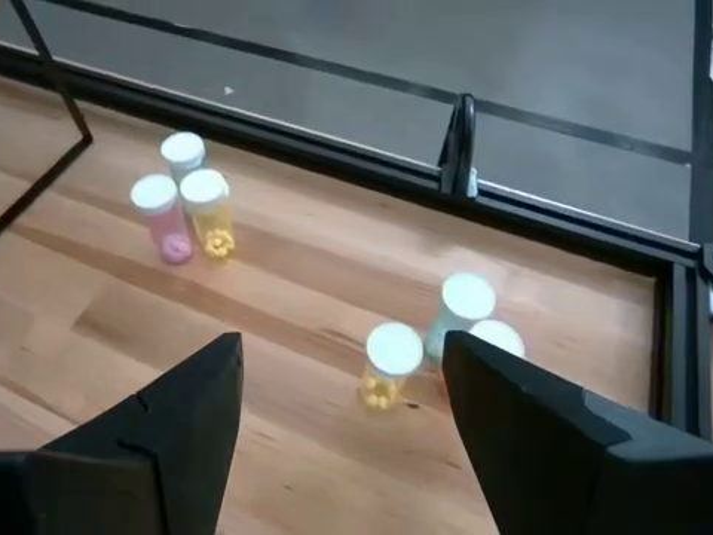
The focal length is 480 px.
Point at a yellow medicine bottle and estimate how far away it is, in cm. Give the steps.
Location: (204, 187)
Endpoints: (191, 219), (227, 209)
Span in the image = sqrt((227 - 191)^2 + (219 - 209)^2) = 37 px
True span ≈ 2.2 cm
Distance from the camera = focal length * true span / span in the image = 480 * 2.2 / 37 = 28.5 cm
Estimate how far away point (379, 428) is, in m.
0.261
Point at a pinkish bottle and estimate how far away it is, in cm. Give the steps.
Location: (155, 195)
Endpoints: (148, 227), (182, 211)
Span in the image = sqrt((182 - 148)^2 + (227 - 211)^2) = 38 px
True span ≈ 2.3 cm
Distance from the camera = focal length * true span / span in the image = 480 * 2.3 / 38 = 29.1 cm
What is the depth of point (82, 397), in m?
0.272
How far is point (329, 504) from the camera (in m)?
0.240
